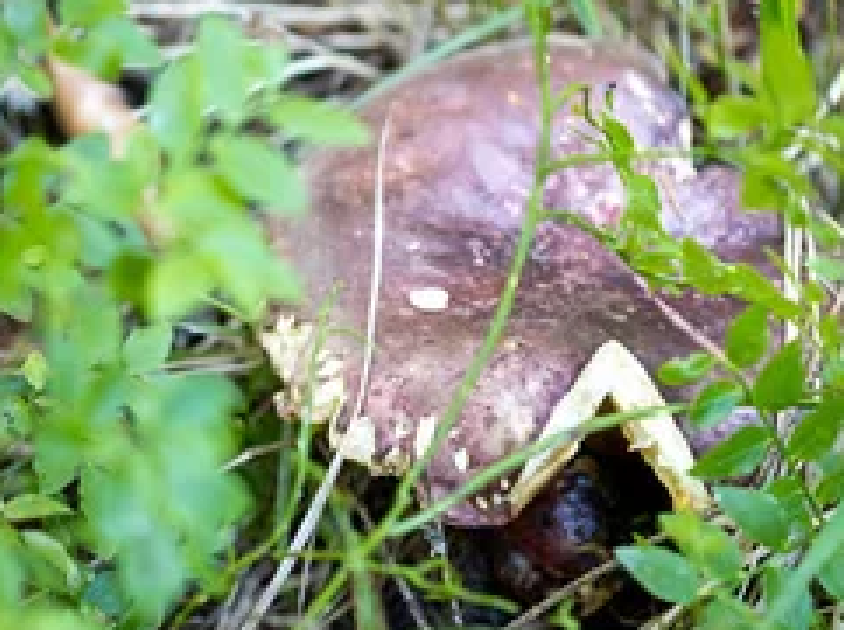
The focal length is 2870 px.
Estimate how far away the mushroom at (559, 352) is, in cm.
61.2
